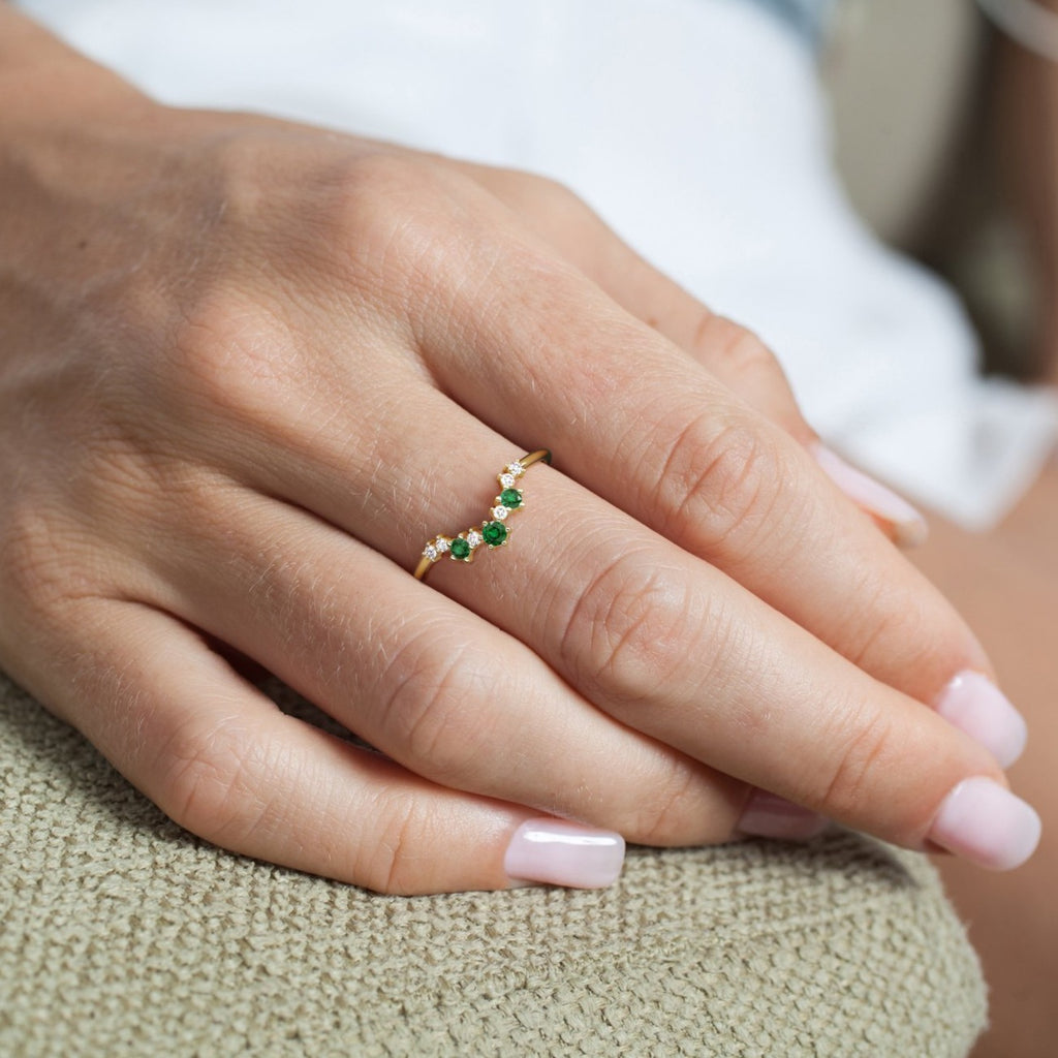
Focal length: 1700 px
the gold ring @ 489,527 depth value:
16.7 cm
